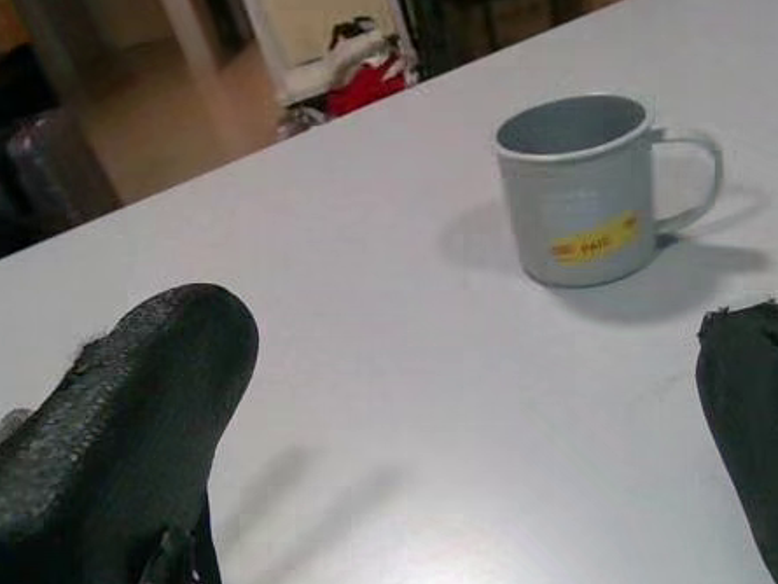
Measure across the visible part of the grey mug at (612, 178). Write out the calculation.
Real size ≈ 9.9 cm
Endpoints: (596, 94), (632, 274)
Apparent size = sqrt((632 - 596)^2 + (274 - 94)^2) = 184 px
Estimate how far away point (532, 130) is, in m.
0.393
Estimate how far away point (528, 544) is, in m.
0.252
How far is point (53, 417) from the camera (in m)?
0.067
